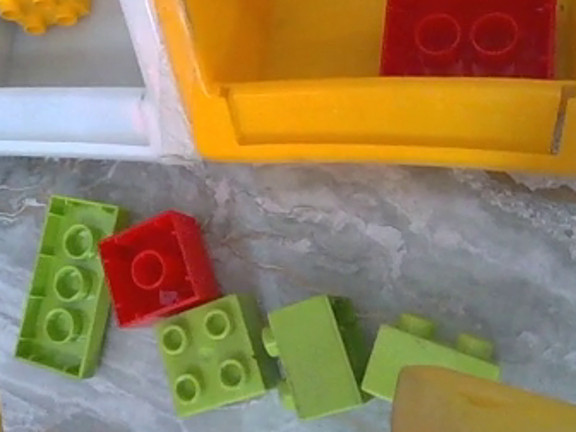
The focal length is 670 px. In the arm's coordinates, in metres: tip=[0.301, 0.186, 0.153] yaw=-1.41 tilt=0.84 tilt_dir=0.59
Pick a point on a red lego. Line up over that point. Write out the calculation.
Red lego: pixel (156, 268)
Going straight down, the gripper lands at: (357, 378)
Gap right in the picture: about -0.067 m
Gap up in the picture: about 0.036 m
Picture right, in the arm's axes = (cos(yaw), sin(yaw)) = (cos(-1.41), sin(-1.41)) = (0.160, -0.987)
Picture up, in the arm's axes = (-sin(yaw), cos(yaw)) = (0.987, 0.160)
Move = gap right * picture right + gap up * picture up = -0.067 * (0.160, -0.987) + 0.036 * (0.987, 0.160) = (0.025, 0.072) m
Target = tip + move = (0.301, 0.186) + (0.025, 0.072) = (0.326, 0.258) m
Length of the move = sqrt(0.025^2 + 0.072^2) = 0.076 m
Lined up before moving (within 0.02 m)? 0.076 >= 0.02, so no
